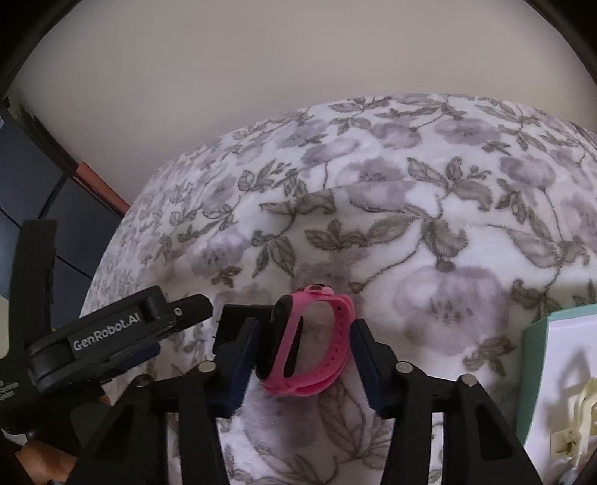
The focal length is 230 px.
Point (345, 321) — depth?
Options: 2.1 cm | 7.1 cm | 12.8 cm | 3.9 cm
12.8 cm
how much further is point (197, 244) than point (375, 363) from the cam
Options: 17.5 cm | 10.2 cm
17.5 cm
how far away is point (404, 170) from the camera in this shot
Options: 11.7 cm | 17.2 cm
17.2 cm
Point (176, 397) and point (134, 119): which is further from the camera?
Options: point (134, 119) | point (176, 397)
point (134, 119)
How far is point (176, 397) located from point (134, 119)?
Options: 133.1 cm | 80.2 cm
80.2 cm
